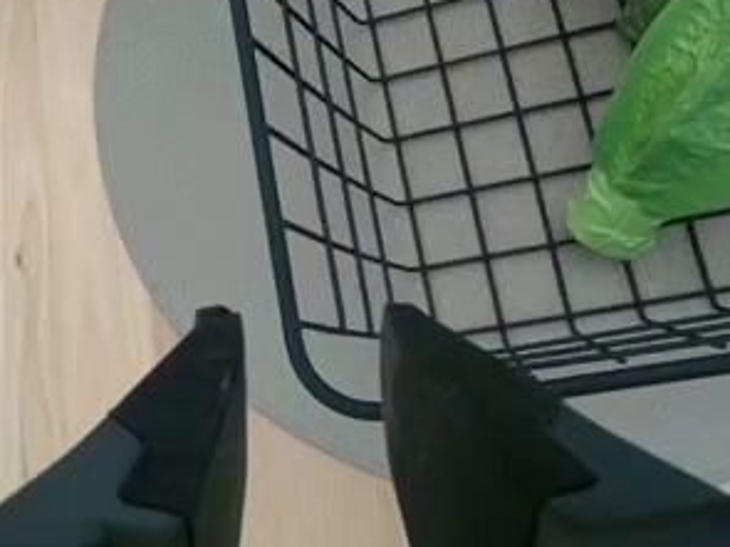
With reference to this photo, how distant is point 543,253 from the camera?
33.3 cm

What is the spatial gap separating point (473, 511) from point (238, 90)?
305 mm

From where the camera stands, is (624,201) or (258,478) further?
(258,478)

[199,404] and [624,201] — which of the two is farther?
[624,201]

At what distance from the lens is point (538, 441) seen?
0.07 m

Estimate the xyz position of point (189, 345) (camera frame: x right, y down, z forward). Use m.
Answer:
(-0.020, 0.008, 0.088)

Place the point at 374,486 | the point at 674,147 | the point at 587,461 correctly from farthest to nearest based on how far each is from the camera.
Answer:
the point at 374,486 → the point at 674,147 → the point at 587,461

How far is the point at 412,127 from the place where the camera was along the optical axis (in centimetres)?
34.9

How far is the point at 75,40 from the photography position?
37.3 cm

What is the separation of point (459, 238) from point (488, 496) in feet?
0.88

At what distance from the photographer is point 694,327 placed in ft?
1.04

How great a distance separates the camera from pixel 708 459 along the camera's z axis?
1.024 ft

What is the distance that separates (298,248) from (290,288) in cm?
13.6

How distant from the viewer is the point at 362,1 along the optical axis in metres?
0.36

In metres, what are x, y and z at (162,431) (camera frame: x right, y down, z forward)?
(-0.017, 0.014, 0.067)

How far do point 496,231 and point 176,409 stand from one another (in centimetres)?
27.6

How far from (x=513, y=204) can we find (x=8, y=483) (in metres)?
0.25

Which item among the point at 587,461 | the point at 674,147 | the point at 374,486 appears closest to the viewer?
the point at 587,461

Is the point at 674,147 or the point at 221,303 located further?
the point at 221,303

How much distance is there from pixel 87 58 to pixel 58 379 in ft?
0.51

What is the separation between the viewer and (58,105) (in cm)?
36.9

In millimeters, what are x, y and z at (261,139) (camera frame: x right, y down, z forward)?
(-29, -37, 216)

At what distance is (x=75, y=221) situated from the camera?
0.36 meters
